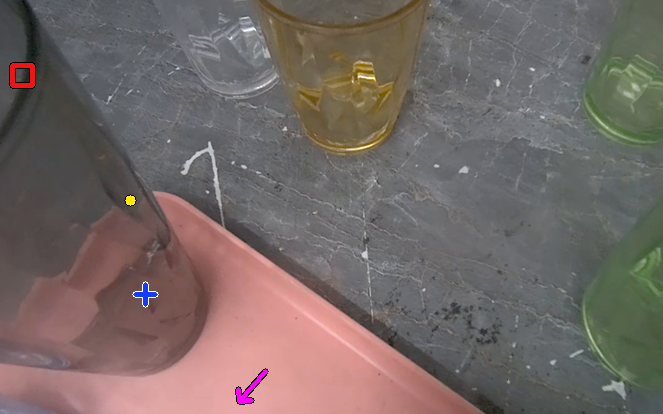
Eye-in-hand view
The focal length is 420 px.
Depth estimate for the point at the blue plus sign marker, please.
152 mm
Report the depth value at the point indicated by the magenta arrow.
191 mm
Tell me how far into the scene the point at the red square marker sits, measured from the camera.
95 mm
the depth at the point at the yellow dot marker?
133 mm
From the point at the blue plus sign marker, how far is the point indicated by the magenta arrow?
72 mm
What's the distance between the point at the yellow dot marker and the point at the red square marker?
45 mm
